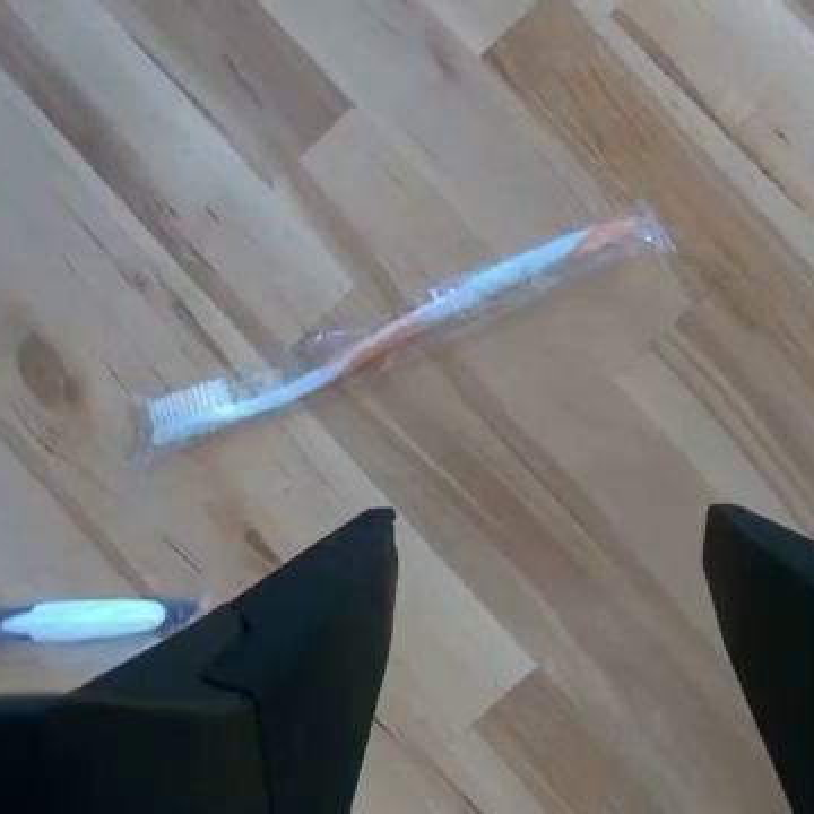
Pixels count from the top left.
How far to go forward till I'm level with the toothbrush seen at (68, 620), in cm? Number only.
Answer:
13
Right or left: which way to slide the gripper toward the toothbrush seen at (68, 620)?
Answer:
left
